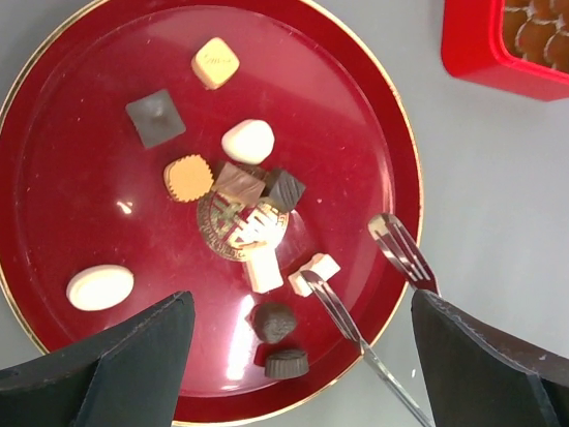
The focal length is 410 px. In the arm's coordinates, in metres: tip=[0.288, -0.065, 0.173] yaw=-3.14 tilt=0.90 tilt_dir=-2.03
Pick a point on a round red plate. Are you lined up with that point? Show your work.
Round red plate: pixel (79, 199)
Where the gripper would land, going straight down: (198, 259)
Error right in the image: about -0.073 m
Error up in the image: about 0.041 m
Image right, in the arm's axes = (cos(yaw), sin(yaw)) = (cos(-3.14), sin(-3.14)) = (-1.000, -0.002)
Image up, in the arm's axes = (-sin(yaw), cos(yaw)) = (0.002, -1.000)
Move = error right * image right + error up * image up = -0.073 * (-1.000, -0.002) + 0.041 * (0.002, -1.000) = (0.073, -0.041) m
New position = tip + move = (0.288, -0.065) + (0.073, -0.041) = (0.361, -0.106) m
Length of the move = sqrt(0.073^2 + (-0.041)^2) = 0.084 m
Lined up (within 0.02 m)? 0.084 >= 0.02, so no
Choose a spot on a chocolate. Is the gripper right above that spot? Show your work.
Chocolate: pixel (276, 321)
Where the gripper would land, going straight down: (198, 259)
Error right in the image: about 0.054 m
Error up in the image: about -0.049 m
Image right, in the arm's axes = (cos(yaw), sin(yaw)) = (cos(-3.14), sin(-3.14)) = (-1.000, -0.002)
Image up, in the arm's axes = (-sin(yaw), cos(yaw)) = (0.002, -1.000)
Move = error right * image right + error up * image up = 0.054 * (-1.000, -0.002) + (-0.049) * (0.002, -1.000) = (-0.054, 0.049) m
New position = tip + move = (0.288, -0.065) + (-0.054, 0.049) = (0.234, -0.016) m
Length of the move = sqrt((-0.054)^2 + 0.049^2) = 0.073 m
Lined up (within 0.02 m)? 0.073 >= 0.02, so no
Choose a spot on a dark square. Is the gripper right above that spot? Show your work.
Dark square: pixel (154, 116)
Where the gripper would land, going straight down: (198, 259)
Error right in the image: about -0.030 m
Error up in the image: about 0.090 m
Image right, in the arm's axes = (cos(yaw), sin(yaw)) = (cos(-3.14), sin(-3.14)) = (-1.000, -0.002)
Image up, in the arm's axes = (-sin(yaw), cos(yaw)) = (0.002, -1.000)
Move = error right * image right + error up * image up = -0.030 * (-1.000, -0.002) + 0.090 * (0.002, -1.000) = (0.030, -0.090) m
New position = tip + move = (0.288, -0.065) + (0.030, -0.090) = (0.318, -0.155) m
Length of the move = sqrt(0.030^2 + (-0.090)^2) = 0.095 m
Lined up (within 0.02 m)? 0.095 >= 0.02, so no
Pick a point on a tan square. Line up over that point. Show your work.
Tan square: pixel (214, 62)
Where the gripper would land, going straight down: (198, 259)
Error right in the image: about 0.009 m
Error up in the image: about 0.130 m
Image right, in the arm's axes = (cos(yaw), sin(yaw)) = (cos(-3.14), sin(-3.14)) = (-1.000, -0.002)
Image up, in the arm's axes = (-sin(yaw), cos(yaw)) = (0.002, -1.000)
Move = error right * image right + error up * image up = 0.009 * (-1.000, -0.002) + 0.130 * (0.002, -1.000) = (-0.009, -0.130) m
New position = tip + move = (0.288, -0.065) + (-0.009, -0.130) = (0.279, -0.195) m
Length of the move = sqrt((-0.009)^2 + (-0.130)^2) = 0.130 m
Lined up to begin with (within 0.02 m)? 0.130 >= 0.02, so no
